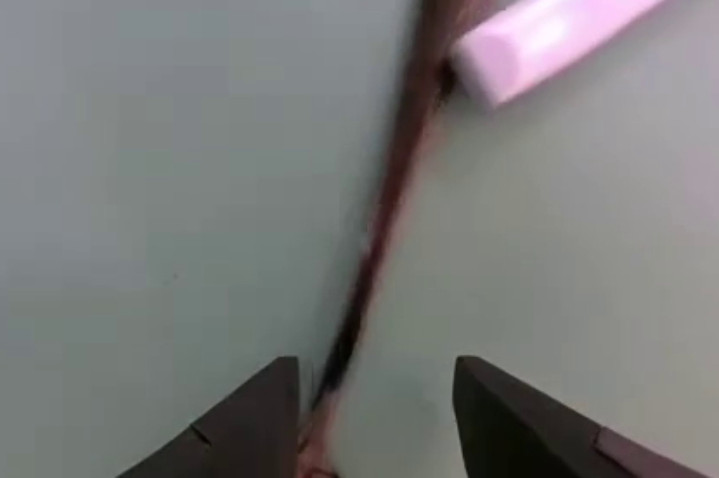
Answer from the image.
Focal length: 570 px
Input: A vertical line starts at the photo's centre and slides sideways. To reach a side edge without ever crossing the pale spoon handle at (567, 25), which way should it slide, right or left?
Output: Left
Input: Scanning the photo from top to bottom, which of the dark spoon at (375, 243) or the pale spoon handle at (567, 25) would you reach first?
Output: The pale spoon handle
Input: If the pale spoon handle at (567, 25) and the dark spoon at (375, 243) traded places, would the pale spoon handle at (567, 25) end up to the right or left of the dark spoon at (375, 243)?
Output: Left
